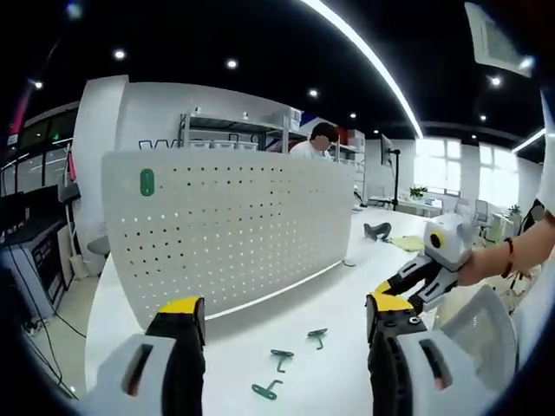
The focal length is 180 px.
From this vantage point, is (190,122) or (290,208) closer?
(290,208)

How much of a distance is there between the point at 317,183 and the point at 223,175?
274 millimetres

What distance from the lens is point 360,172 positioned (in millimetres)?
4657

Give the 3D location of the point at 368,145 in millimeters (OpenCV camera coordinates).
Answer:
(2726, -2137, 5088)

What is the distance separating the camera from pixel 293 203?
0.458 m

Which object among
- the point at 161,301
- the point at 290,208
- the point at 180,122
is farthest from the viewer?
the point at 180,122

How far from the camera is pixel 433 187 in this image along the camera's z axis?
414.5 centimetres

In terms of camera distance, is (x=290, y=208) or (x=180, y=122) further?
(x=180, y=122)

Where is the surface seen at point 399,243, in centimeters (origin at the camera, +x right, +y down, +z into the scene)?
(64.0, 16.8, 84.5)

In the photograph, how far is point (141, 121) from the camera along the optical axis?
5.756ft

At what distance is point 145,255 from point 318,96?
424.3 cm

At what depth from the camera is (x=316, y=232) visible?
0.540m

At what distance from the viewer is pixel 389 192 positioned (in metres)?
4.703

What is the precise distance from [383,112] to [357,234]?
174.80 inches

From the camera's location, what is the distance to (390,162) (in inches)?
79.05

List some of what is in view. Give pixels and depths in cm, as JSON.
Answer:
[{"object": "pegboard", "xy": [225, 225], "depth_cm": 35.2}, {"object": "small green label", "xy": [146, 182], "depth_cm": 24.0}, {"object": "white table", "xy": [338, 299], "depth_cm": 45.3}]

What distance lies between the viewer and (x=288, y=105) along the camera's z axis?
3.380 meters

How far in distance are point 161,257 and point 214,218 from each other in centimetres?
12.9
